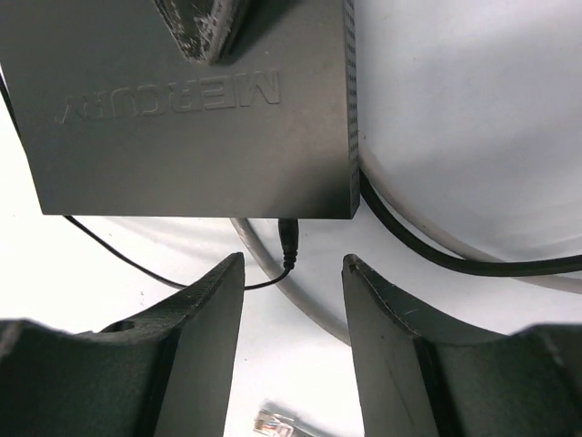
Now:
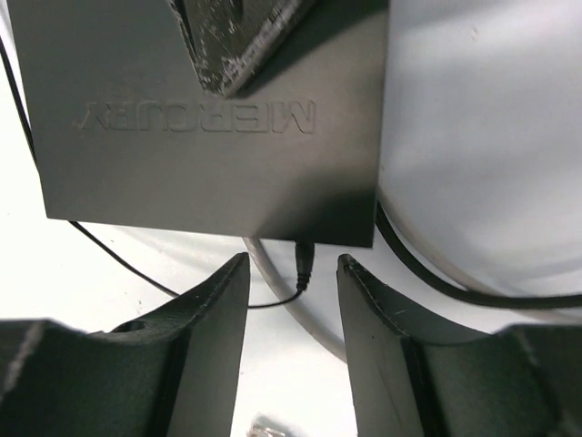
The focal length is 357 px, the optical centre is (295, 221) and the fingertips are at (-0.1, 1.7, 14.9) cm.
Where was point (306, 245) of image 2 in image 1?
[289, 221]
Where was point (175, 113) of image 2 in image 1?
[147, 98]
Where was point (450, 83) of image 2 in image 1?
[427, 39]
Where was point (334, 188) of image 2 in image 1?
[306, 159]
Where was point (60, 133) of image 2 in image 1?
[44, 129]
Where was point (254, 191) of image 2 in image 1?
[230, 170]
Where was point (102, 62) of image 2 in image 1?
[75, 55]
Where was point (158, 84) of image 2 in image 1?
[129, 70]
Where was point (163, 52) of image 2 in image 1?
[129, 37]
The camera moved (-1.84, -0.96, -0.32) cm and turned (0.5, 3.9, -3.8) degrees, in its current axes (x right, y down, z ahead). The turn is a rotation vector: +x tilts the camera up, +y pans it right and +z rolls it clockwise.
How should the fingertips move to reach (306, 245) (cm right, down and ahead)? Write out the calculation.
In image 1: (289, 221)
Lens distortion: small
Without the rotation = (289, 221) rotated by (-0.5, -3.9, 3.8) degrees = (265, 223)
Disparity in x = 265 - 306 = -41 px
Pixels from centre = 265 - 295 = -30 px
Depth = (focal length * move right - pixels from centre * move ahead) / disparity = (357 * (-1.84) - (-30) * (-0.32)) / (-41) = (-656.88 - 9.6) / (-41) = -666.48 / (-41) = 16.3 cm
Right of the camera = (x - centre x) * depth / focal length = (306 - 295) * 16.3 / 357 = 0.5 cm
Down from the camera = (y - centre y) * depth / focal length = (245 - 221) * 16.3 / 357 = 1.1 cm
From the fingertips = (right, down, depth) - fingertips = (0.5, 1.1, 16.3) - (-0.1, 1.7, 14.9) = (0.6, -0.6, 1.4) cm
If I closed now, would that point be between the fingertips? maybe
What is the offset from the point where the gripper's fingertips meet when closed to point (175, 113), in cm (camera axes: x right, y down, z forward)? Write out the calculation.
In image 1: (147, 98)
Lens distortion: small
Without the rotation = (147, 98) rotated by (-0.5, -3.9, 3.8) degrees = (127, 87)
Disparity in x = 127 - 175 = -48 px
Pixels from centre = 127 - 295 = -168 px
Depth = (focal length * move right - pixels from centre * move ahead) / disparity = (357 * (-1.84) - (-168) * (-0.32)) / (-48) = (-656.88 - 53.76) / (-48) = -710.64 / (-48) = 14.8 cm
Right of the camera = (x - centre x) * depth / focal length = (175 - 295) * 14.8 / 357 = -5.0 cm
Down from the camera = (y - centre y) * depth / focal length = (113 - 221) * 14.8 / 357 = -4.5 cm
From the fingertips = (right, down, depth) - fingertips = (-5.0, -4.5, 14.8) - (-0.1, 1.7, 14.9) = (-4.9, -6.2, -0.1) cm
If I closed now, would that point be between the fingertips? no
